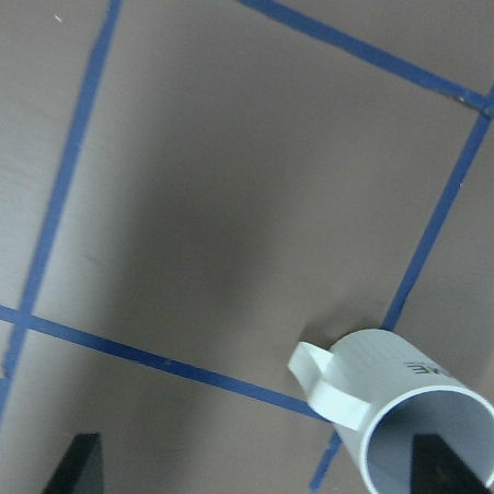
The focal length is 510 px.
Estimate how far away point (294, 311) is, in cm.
35.5
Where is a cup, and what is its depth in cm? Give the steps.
Pixel: (383, 394)
Edge pixels: (346, 447), (451, 374)
Size in the image = √((451 - 346)² + (447 - 374)²) = 128 px
True size ≈ 7.4 cm
Depth = focal length × true size / size in the image = 510 × 7.4 / 128 = 29.5 cm
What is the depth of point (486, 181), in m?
0.34
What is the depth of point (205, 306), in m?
0.35
